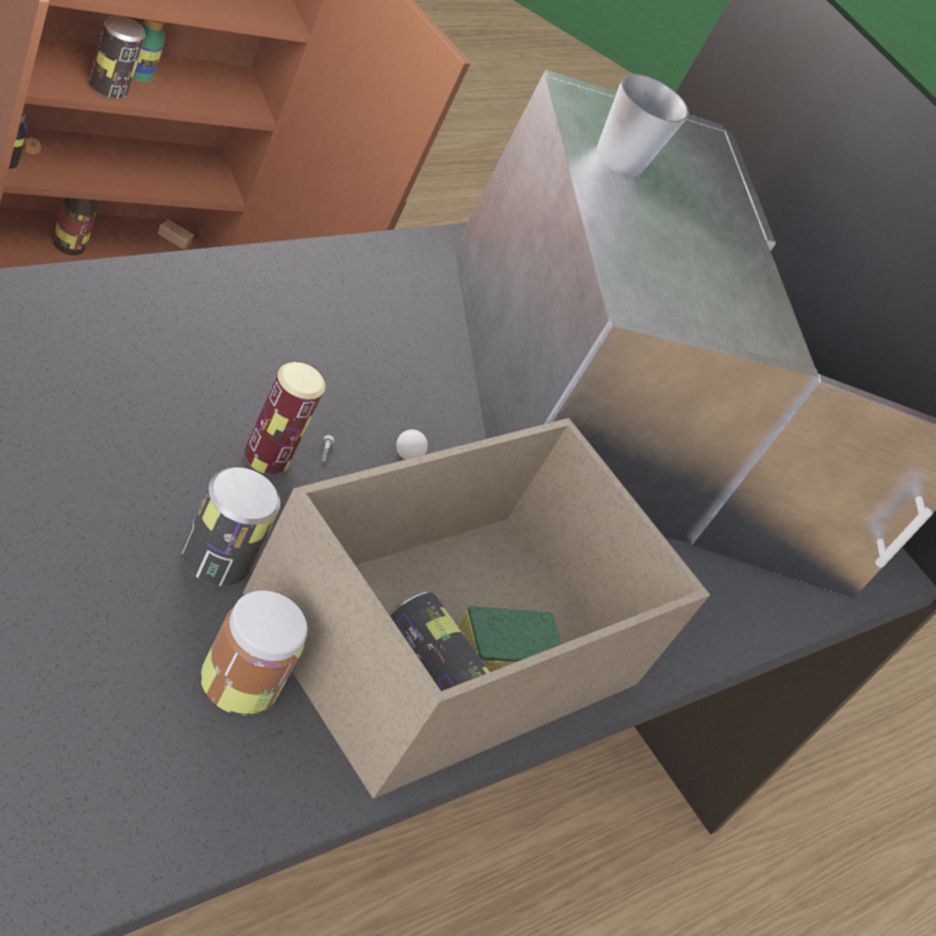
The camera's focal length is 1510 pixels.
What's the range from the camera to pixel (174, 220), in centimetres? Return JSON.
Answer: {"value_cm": 296}
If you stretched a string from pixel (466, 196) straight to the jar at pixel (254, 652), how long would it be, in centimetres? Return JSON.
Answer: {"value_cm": 221}
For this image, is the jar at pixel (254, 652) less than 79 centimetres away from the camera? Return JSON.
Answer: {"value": false}
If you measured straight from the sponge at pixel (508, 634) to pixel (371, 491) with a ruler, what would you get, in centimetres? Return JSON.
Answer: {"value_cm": 22}
